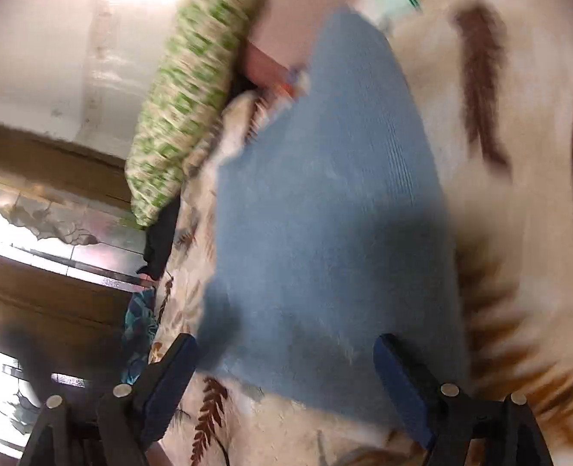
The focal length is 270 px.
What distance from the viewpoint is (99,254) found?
943 mm

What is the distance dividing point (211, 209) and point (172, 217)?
20.0cm

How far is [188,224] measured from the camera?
0.560 meters

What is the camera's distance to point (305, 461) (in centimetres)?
13.5

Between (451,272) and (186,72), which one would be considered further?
(186,72)

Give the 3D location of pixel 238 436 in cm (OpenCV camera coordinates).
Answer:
(-4.6, 19.5, 19.9)

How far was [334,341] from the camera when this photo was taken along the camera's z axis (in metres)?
0.153

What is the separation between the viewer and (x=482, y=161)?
0.382ft

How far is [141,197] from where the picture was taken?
23.50 inches

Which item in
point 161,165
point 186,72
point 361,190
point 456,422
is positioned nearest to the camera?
point 456,422

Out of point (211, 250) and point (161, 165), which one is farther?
point (161, 165)

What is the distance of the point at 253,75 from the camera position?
44.6cm

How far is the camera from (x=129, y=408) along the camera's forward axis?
58 millimetres

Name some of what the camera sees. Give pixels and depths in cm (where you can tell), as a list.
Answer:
- sweater (321, 225)
- green checked pillow (187, 87): 39.8 cm

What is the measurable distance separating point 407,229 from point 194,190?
1.690 ft

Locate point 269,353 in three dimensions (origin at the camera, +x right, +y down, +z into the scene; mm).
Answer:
(-14, 95, 194)

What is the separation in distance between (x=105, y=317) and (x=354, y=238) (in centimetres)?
113.0

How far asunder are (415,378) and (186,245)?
526 mm
